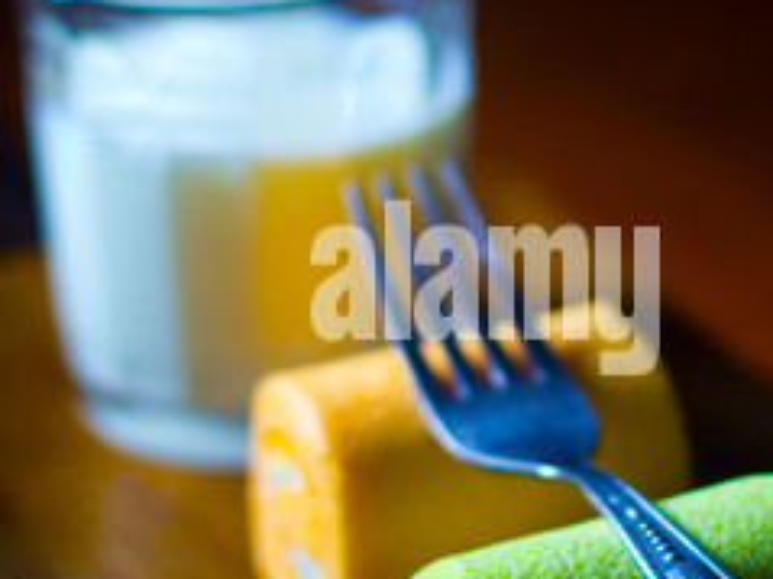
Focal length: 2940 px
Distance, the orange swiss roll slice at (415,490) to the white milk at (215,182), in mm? 76 mm.
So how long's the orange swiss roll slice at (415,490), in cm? 6.7 cm.
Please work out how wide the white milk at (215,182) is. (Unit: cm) 7.2 cm.
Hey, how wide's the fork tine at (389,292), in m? 0.003 m.
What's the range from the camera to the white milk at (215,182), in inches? 19.2 in.
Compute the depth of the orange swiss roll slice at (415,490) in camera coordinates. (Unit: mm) 439 mm.
